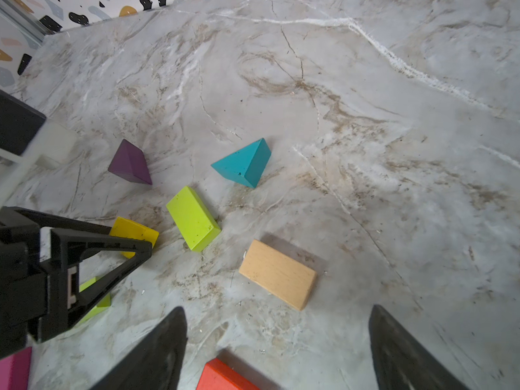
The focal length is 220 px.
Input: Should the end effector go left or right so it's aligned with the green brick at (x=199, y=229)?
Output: left
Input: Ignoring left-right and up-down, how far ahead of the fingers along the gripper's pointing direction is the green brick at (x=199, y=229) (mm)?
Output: 107mm
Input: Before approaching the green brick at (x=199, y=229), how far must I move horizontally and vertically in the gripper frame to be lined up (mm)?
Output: 76mm to the left, then 32mm down
